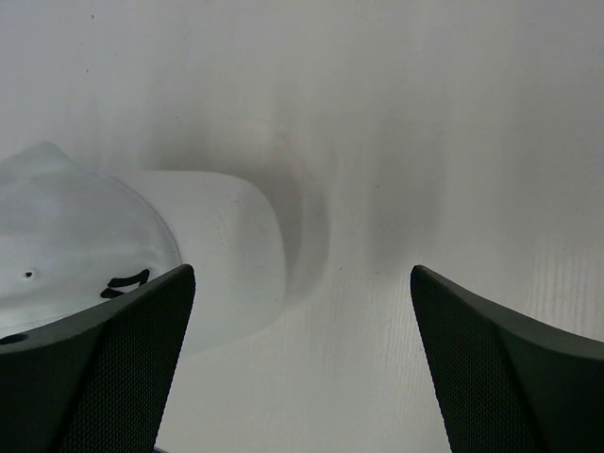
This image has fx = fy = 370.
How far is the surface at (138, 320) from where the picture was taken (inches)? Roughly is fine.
Approximately 4 in

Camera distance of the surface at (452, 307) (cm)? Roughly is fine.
Approximately 11 cm

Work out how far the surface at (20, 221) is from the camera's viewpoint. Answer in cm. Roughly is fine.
Approximately 22 cm

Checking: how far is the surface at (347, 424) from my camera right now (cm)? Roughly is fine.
Approximately 35 cm

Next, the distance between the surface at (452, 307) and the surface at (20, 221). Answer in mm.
Approximately 240 mm

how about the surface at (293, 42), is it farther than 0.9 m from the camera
No

